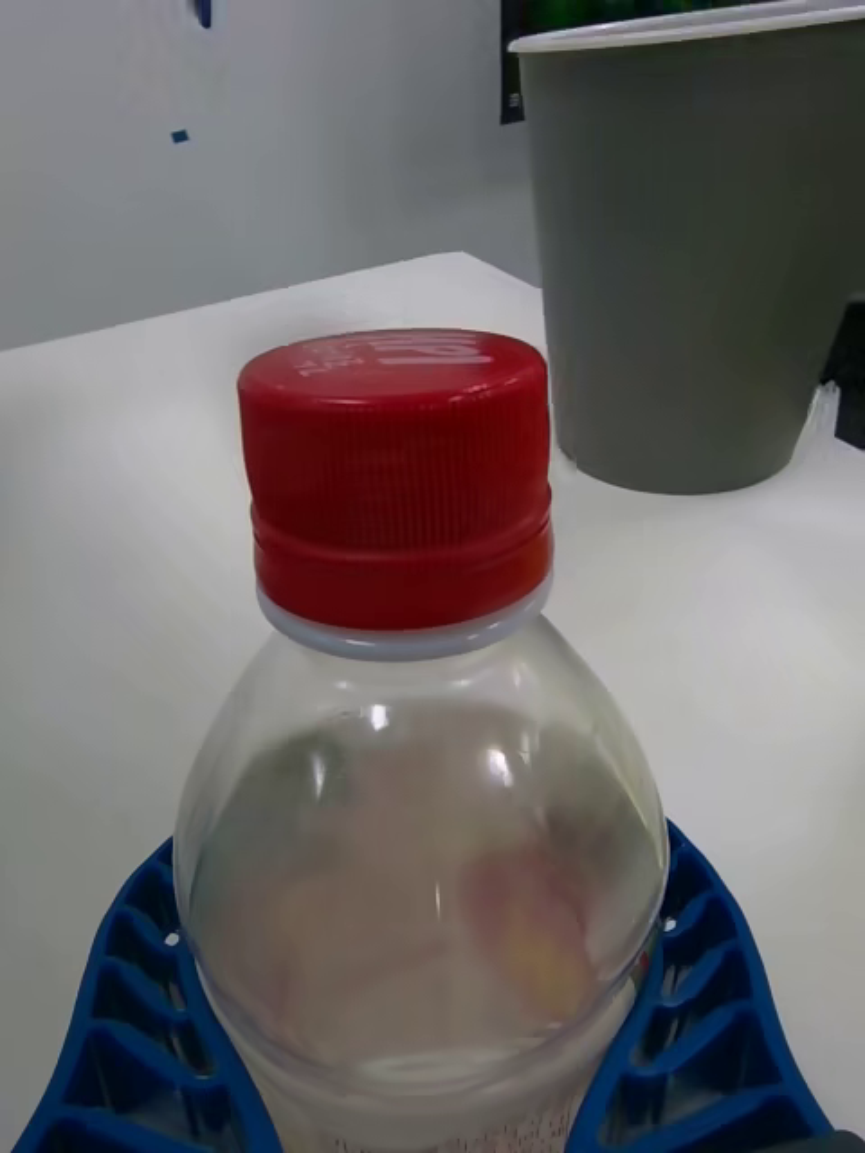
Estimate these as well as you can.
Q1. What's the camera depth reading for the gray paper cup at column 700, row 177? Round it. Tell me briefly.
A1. Around 31 centimetres.

